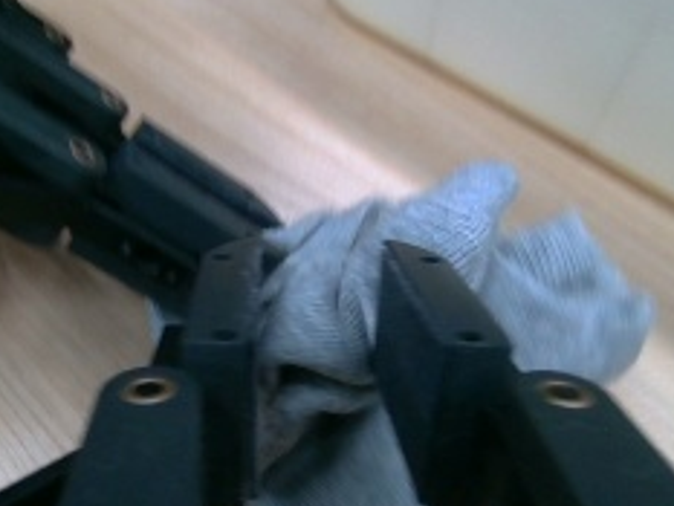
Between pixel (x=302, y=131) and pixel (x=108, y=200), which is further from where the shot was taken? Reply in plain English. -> Pixel (x=302, y=131) sits farther back.
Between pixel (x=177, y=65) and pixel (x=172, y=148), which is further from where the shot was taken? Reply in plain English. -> Pixel (x=177, y=65) sits farther back.
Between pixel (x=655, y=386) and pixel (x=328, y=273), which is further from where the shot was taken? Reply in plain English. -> Pixel (x=655, y=386) sits farther back.
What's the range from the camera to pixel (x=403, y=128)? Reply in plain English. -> Around 19.6 cm.
